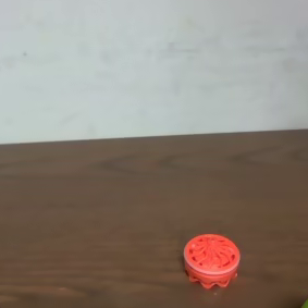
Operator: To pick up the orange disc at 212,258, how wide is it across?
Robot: About 0.051 m.
